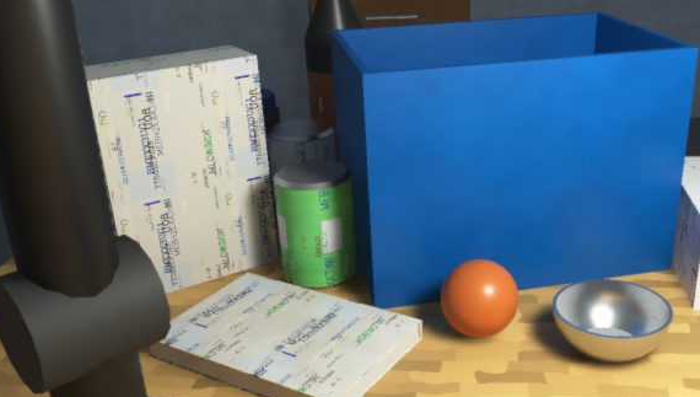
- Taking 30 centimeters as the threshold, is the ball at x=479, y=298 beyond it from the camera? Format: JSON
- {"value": true}
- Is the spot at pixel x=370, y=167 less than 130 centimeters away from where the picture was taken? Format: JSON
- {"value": true}
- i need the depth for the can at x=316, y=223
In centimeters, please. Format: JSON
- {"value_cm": 74.3}
